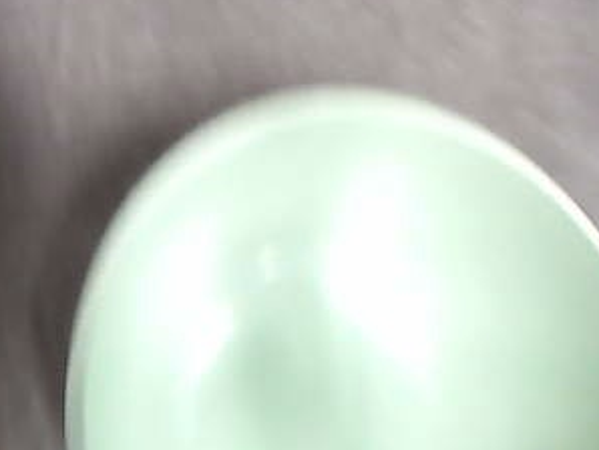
Which has more distance from the camera: the spot at pixel (571, 336) or the spot at pixel (147, 252)? The spot at pixel (571, 336) is deeper.
Is the spot at pixel (95, 175) more distant from the camera than 44 centimetres? No.
The spot at pixel (571, 336) to the spot at pixel (372, 195), how far? Report lengths in centimeters. 6.0 centimetres or so.
The spot at pixel (459, 256) and the spot at pixel (282, 121): which one is nearer to the camera? The spot at pixel (282, 121), it seems.
What depth does the camera see the spot at pixel (244, 187) at? Report lengths in centimeters. It's 21.4 centimetres away.
Can you tell how far the spot at pixel (372, 195) is from the camera? Report lengths in centimeters. I'd say 23.4 centimetres.
What's the length of the vector from the spot at pixel (244, 187) to the spot at pixel (282, 121)? Report lengths in centimeters. It's about 1.9 centimetres.
